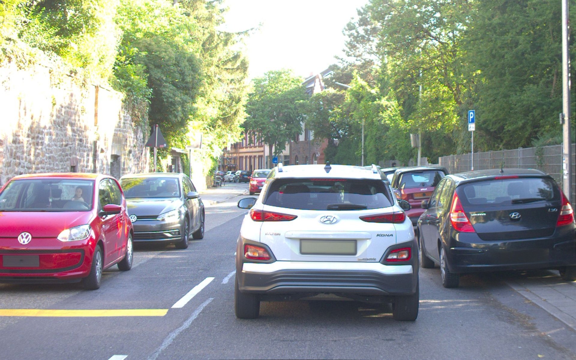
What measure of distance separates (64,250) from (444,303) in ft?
14.9

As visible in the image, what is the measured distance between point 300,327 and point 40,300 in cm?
356

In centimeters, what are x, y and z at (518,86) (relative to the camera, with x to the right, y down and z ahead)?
(645, -248, 2853)

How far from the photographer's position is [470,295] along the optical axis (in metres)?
12.5

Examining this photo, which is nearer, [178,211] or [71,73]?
[178,211]

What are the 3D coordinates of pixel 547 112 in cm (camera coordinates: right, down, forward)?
(682, -165, 2678)

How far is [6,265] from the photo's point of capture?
487 inches

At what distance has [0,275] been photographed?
1238cm

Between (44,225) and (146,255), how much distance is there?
5.14m

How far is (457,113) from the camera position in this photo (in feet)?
143

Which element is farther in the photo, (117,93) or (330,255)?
(117,93)

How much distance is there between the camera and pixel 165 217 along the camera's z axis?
18.8m

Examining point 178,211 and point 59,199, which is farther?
point 178,211

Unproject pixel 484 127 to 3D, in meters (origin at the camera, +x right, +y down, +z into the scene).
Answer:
(6.31, -1.53, 32.65)

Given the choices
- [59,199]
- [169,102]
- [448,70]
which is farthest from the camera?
[448,70]

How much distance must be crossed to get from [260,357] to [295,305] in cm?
155

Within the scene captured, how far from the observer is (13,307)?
36.6 ft

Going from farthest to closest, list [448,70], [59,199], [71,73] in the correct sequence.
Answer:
1. [448,70]
2. [71,73]
3. [59,199]

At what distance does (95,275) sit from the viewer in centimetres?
1254

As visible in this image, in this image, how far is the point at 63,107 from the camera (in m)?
24.4

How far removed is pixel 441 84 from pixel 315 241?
3839cm

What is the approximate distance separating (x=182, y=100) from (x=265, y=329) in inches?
1165

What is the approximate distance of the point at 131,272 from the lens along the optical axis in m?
14.8
